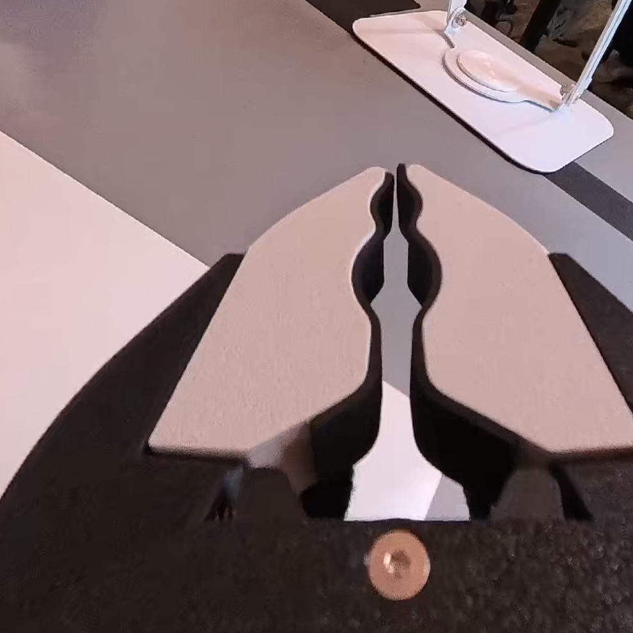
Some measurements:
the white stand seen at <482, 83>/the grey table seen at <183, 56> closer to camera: grey table
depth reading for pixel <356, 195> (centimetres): 11.0
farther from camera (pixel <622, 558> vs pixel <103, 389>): pixel <103, 389>
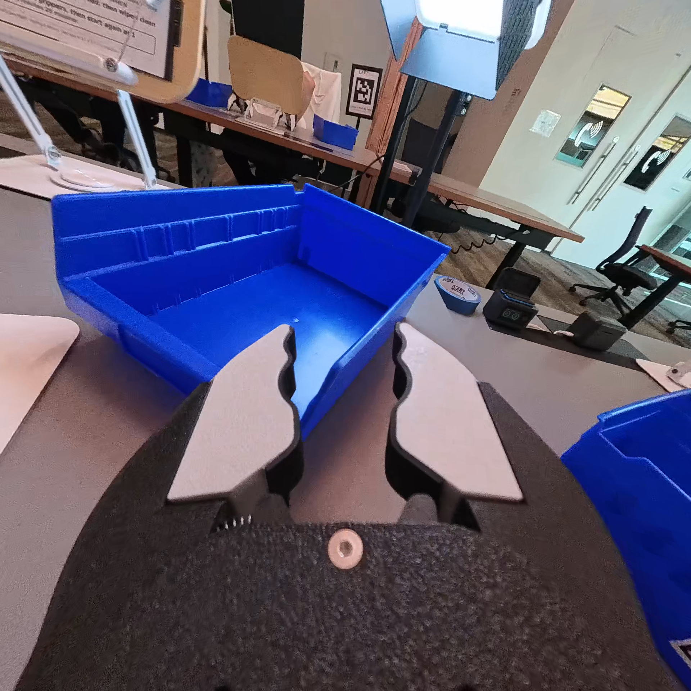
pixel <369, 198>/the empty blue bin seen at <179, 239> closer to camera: empty blue bin seen at <179, 239>
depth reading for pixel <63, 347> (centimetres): 21.7
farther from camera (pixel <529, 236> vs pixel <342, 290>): pixel <529, 236>
